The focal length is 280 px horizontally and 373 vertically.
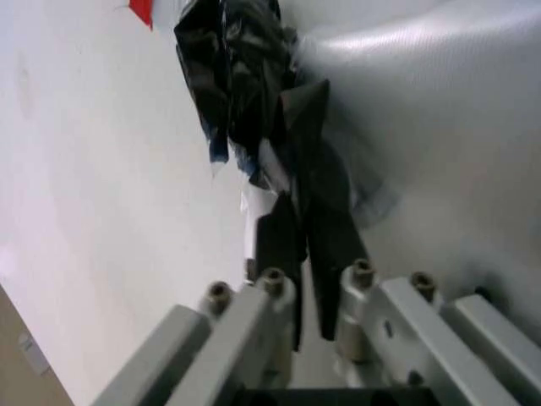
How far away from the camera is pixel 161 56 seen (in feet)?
0.638

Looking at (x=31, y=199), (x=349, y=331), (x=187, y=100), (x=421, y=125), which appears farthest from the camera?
(x=31, y=199)

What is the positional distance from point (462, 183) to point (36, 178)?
48.1 centimetres

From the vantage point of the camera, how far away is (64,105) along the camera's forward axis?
28.6 cm

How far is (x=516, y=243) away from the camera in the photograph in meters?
0.101

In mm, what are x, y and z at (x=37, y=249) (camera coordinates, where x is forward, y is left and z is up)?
(467, 392, -57)

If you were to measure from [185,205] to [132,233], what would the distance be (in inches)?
3.83

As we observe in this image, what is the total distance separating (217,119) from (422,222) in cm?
9.8

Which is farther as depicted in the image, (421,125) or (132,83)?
(132,83)

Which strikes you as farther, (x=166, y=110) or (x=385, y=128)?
(x=166, y=110)

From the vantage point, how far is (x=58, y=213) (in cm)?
37.5

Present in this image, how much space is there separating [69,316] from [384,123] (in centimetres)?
56.1

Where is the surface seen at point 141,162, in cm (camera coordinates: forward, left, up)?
(24.3, 11.1, 2.8)

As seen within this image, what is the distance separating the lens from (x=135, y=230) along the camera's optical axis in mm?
282

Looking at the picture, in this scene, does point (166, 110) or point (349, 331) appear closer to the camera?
point (349, 331)

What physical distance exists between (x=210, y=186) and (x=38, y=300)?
56.9cm

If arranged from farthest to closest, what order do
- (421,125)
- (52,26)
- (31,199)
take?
(31,199) > (52,26) > (421,125)

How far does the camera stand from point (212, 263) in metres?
0.229

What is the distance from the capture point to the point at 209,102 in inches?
4.51

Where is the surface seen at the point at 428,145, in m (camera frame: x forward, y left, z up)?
(0.114, -0.068, 0.019)

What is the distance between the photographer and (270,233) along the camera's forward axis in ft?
0.355

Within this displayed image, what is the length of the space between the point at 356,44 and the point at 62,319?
23.71 inches

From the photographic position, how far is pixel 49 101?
11.86 inches
